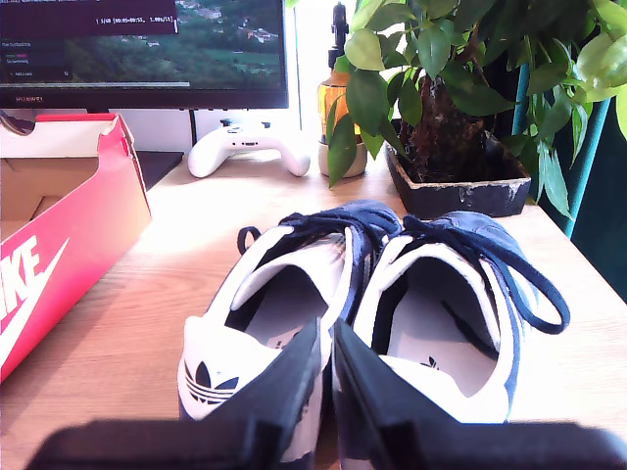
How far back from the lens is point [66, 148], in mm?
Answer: approx. 410mm
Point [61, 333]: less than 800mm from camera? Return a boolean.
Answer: true
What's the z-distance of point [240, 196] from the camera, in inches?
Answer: approx. 20.6in
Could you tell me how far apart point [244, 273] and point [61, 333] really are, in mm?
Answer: approx. 170mm
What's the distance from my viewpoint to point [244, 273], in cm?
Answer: approx. 26.3cm
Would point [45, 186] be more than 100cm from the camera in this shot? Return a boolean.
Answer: false
